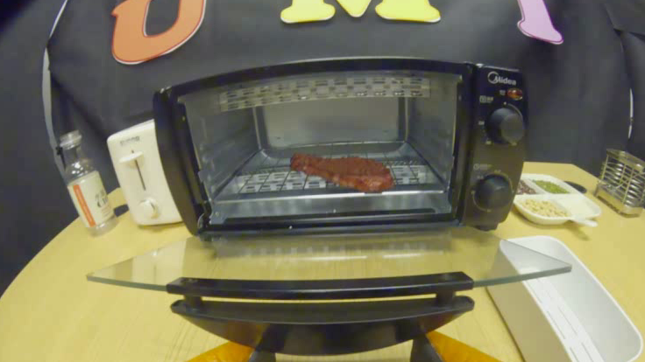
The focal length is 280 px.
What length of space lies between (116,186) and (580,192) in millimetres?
1046

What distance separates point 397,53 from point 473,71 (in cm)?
39.4

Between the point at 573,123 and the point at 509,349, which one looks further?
the point at 573,123

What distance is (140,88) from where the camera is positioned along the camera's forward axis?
0.538m

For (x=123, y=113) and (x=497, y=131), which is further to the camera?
(x=123, y=113)

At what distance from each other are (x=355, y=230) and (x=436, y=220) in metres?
0.079

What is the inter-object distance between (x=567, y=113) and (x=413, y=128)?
586mm

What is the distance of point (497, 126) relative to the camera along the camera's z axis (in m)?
0.201

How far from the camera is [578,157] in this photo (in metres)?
0.579

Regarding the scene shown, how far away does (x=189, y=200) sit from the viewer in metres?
0.256

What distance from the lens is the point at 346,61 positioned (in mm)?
208

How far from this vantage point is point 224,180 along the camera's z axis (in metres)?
0.311

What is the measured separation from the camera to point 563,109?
0.535 metres

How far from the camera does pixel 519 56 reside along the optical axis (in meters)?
0.501

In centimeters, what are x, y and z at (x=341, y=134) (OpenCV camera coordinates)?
(2.9, -8.8, 45.3)

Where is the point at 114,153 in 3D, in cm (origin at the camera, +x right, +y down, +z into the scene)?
(-28.7, -5.9, 30.7)

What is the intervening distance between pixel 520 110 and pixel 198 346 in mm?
345

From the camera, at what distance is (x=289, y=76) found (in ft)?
0.712

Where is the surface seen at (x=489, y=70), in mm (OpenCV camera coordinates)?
(136, -116, 191)

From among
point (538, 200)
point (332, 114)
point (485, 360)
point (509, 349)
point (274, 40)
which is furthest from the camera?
point (274, 40)

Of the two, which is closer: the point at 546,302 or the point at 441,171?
the point at 546,302

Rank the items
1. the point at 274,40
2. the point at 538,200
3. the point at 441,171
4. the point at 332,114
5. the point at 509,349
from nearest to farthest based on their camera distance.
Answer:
the point at 509,349 < the point at 441,171 < the point at 538,200 < the point at 332,114 < the point at 274,40

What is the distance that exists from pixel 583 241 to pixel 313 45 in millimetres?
612
